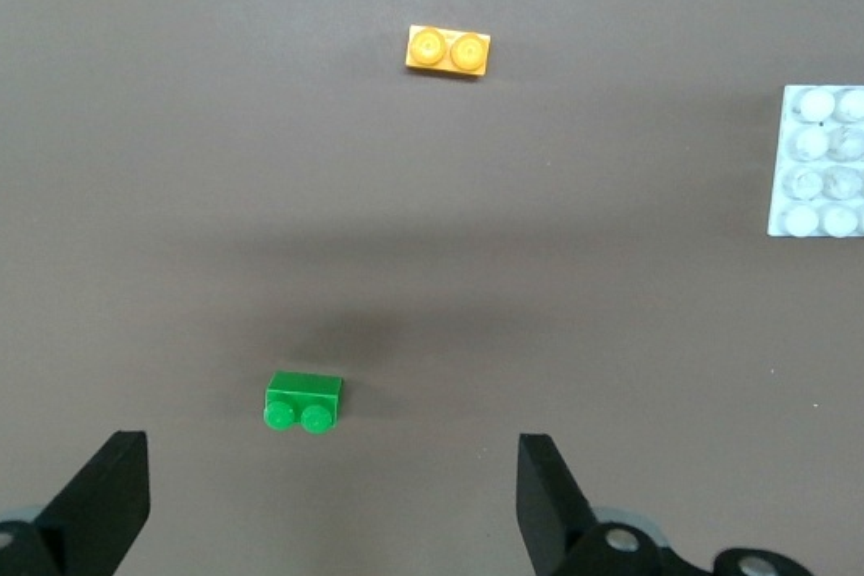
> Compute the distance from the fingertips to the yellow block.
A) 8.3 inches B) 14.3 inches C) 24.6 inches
B
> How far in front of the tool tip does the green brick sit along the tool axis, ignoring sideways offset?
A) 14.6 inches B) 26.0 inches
A
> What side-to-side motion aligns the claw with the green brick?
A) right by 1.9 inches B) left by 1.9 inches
B
